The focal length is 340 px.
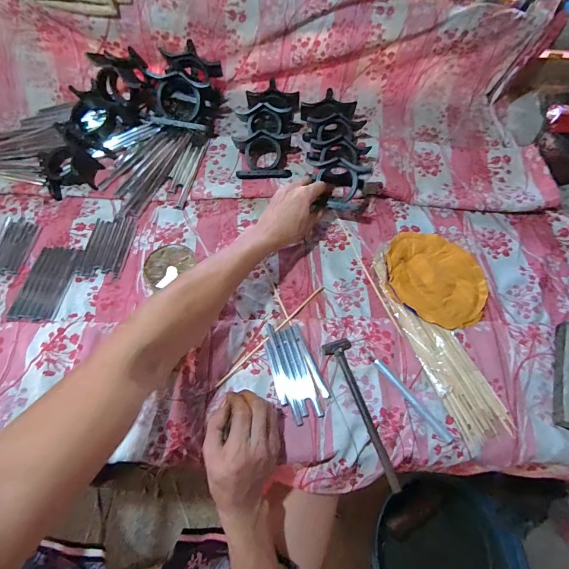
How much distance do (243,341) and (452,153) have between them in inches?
22.29

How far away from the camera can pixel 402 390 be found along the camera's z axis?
1.507ft

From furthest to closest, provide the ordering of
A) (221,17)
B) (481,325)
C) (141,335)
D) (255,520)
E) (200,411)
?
(221,17) → (481,325) → (200,411) → (255,520) → (141,335)

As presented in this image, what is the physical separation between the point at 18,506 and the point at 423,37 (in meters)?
0.910

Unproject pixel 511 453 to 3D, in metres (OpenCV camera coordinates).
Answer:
(0.289, 0.215, 0.438)

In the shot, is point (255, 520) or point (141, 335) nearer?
point (141, 335)

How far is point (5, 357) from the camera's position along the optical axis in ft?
1.544

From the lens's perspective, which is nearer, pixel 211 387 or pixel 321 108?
pixel 211 387

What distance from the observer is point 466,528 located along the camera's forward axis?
0.867 m

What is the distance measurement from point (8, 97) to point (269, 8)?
0.591m

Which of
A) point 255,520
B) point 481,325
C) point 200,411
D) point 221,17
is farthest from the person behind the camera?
point 221,17

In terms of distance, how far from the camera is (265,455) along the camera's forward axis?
0.374 meters

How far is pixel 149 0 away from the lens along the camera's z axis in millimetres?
653

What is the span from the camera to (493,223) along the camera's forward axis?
61.8 centimetres

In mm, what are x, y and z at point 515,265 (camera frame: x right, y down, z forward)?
(388, -31, 577)

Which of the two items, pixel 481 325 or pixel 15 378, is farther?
pixel 481 325

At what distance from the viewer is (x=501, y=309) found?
534 mm

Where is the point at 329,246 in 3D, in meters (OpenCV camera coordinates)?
(0.076, -0.064, 0.581)

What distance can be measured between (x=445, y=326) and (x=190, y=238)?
0.428m

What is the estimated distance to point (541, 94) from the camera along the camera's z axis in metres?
0.786

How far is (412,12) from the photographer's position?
65.5cm

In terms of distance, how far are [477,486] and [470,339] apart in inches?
24.05

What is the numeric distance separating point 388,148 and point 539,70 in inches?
15.90
